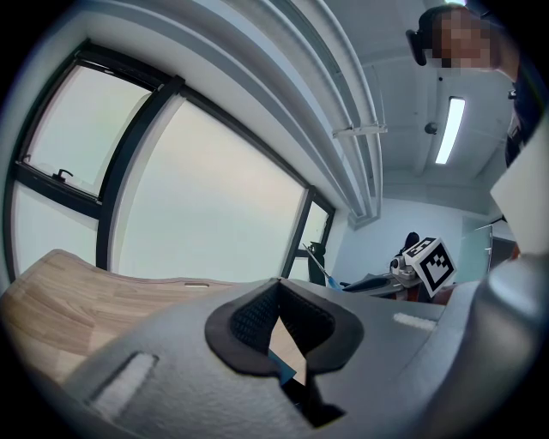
Relative to the camera, the point at column 316, row 227 sits at a depth of 2.0 m.
The depth of the point at column 325, row 243 is 2.2 m.
The point at column 308, row 216 is at a depth of 1.7 m.
Looking through the camera, the point at column 249, row 266 is about 1.2 m away.
Subtracting the depth of the point at column 262, row 114 from that of the point at column 294, row 233 gives 0.9 m.
In this image, the depth of the point at column 245, row 237 is roughly 1.1 m.
